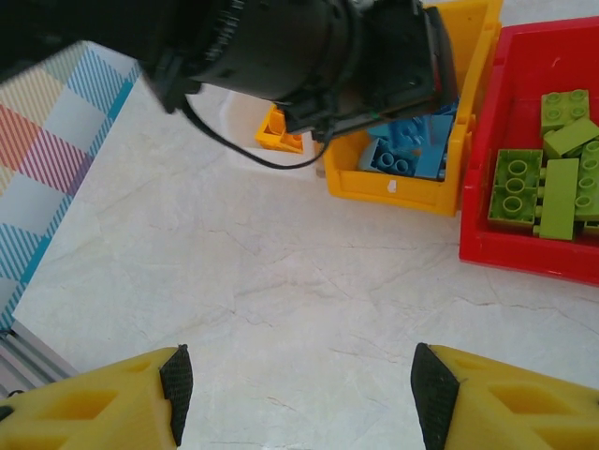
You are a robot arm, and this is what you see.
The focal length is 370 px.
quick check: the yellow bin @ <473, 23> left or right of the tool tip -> right
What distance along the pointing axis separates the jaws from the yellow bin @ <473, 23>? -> 29.4 centimeters
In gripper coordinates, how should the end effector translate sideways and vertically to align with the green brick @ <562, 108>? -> right 21.6 centimeters and up 2.8 centimeters
